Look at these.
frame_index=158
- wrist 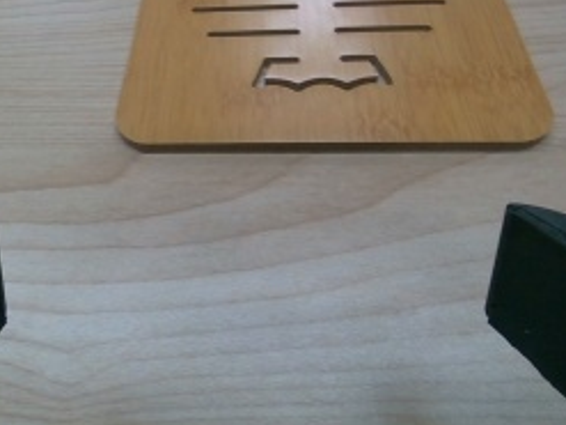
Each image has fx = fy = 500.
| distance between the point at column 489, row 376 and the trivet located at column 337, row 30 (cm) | 12 |
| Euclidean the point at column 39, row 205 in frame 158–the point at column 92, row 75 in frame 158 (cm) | 6 |
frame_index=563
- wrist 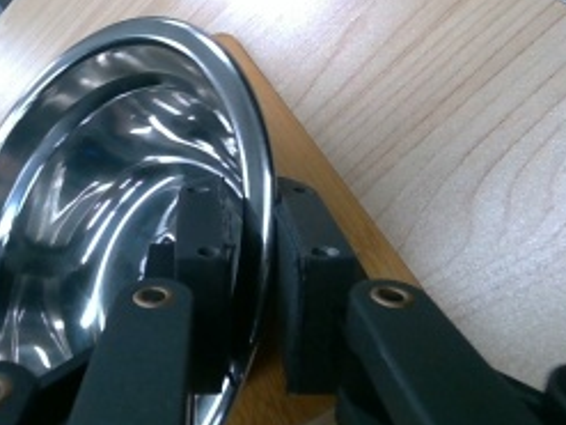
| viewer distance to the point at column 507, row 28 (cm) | 14 |
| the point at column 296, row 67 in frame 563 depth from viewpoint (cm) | 17 |
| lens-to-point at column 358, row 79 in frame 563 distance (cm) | 16 |
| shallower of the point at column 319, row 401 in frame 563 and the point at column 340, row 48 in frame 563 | point at column 319, row 401 in frame 563 |
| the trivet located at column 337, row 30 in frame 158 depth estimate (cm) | 19 |
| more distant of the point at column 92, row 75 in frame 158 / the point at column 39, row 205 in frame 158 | point at column 92, row 75 in frame 158 |
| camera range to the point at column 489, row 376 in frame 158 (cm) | 13 |
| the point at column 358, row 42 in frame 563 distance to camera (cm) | 16 |
